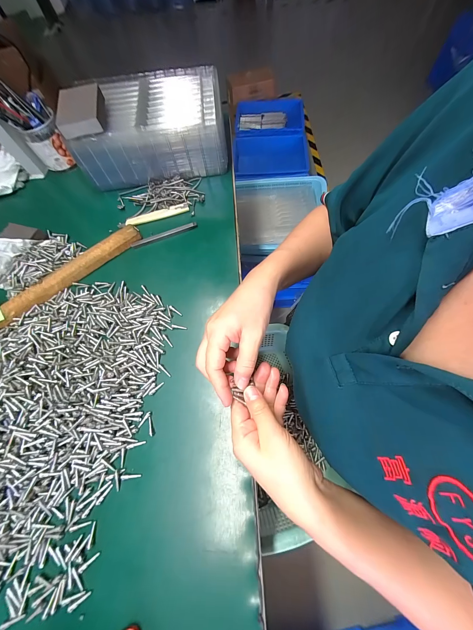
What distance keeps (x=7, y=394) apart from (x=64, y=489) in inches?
5.47

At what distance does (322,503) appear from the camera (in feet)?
0.662

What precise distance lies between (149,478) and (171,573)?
0.313 ft

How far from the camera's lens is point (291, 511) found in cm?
20.5

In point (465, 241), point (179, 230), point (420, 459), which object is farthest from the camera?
point (179, 230)

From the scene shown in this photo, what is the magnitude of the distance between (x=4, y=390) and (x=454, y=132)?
51.9cm

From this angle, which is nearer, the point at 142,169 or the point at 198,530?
the point at 198,530

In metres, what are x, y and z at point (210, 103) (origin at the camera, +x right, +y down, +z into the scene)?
(-0.047, -0.379, 0.437)

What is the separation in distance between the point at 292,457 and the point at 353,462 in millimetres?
49

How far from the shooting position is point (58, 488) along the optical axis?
0.301 m

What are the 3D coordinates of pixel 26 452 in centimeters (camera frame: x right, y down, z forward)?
(-25.7, 16.9, 29.8)

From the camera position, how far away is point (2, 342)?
380 mm

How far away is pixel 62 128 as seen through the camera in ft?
1.288

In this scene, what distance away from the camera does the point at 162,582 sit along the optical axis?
264 millimetres

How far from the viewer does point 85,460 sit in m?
0.309

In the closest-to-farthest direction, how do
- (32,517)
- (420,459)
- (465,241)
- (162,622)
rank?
(465,241) < (420,459) < (162,622) < (32,517)

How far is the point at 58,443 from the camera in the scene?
30.9 centimetres

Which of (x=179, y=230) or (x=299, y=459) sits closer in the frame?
(x=299, y=459)

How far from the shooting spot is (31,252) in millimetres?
430

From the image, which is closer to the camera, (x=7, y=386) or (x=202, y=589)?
(x=202, y=589)

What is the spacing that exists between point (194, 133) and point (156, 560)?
60.3cm

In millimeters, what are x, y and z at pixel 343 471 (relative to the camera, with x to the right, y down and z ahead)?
(91, 133, 207)

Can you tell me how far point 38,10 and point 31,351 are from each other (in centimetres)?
261.7
